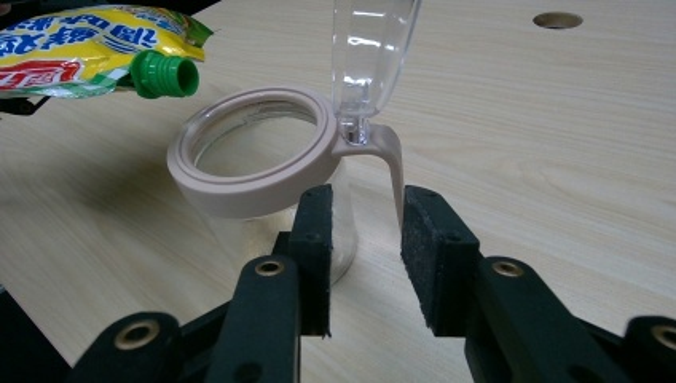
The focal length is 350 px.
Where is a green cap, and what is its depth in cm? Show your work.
Position in the image: (165, 75)
Opposite edges: (165, 56), (165, 94)
Apparent size = 94 - 56 = 38 px
Actual size ~ 1.6 cm
Distance = focal length * actual size / apparent size = 350 * 1.6 / 38 = 14.7 cm
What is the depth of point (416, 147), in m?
0.28
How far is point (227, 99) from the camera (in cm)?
18.0
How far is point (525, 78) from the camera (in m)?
0.32
